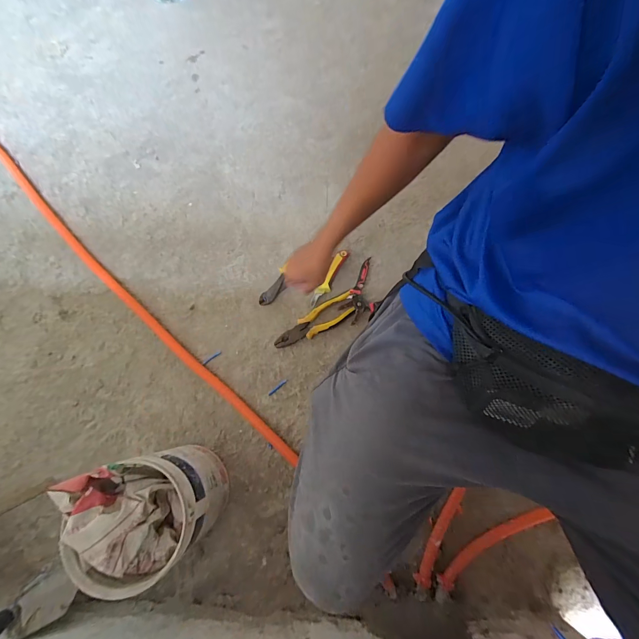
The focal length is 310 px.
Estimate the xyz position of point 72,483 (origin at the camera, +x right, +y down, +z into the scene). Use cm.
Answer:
(-33.6, 22.3, 42.2)

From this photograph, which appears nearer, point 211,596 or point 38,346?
point 211,596

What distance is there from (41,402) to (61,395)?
0.142 feet

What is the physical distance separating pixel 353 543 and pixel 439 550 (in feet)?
1.088

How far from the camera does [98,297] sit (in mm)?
736

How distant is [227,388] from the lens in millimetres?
672

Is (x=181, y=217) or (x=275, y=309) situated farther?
(x=181, y=217)

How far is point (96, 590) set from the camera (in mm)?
408

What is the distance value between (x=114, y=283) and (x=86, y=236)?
158 millimetres

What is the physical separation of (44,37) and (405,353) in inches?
56.58

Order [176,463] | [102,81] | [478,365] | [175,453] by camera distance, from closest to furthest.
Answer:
[478,365] → [176,463] → [175,453] → [102,81]

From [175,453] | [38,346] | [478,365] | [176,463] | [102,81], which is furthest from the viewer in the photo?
[102,81]

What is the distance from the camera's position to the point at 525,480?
0.356 metres

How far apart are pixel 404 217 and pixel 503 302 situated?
1.795ft

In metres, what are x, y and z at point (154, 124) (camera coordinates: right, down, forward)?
(-0.470, -0.556, 0.885)

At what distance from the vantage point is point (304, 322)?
703mm

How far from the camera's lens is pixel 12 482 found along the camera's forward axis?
0.627 metres

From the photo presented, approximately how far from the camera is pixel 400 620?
52.1 centimetres

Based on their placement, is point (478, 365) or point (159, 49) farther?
point (159, 49)

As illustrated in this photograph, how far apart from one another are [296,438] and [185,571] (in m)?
0.316

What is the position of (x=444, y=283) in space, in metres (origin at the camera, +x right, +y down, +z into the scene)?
(0.152, -0.044, 0.380)

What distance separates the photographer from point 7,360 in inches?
27.27

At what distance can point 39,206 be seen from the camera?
792mm
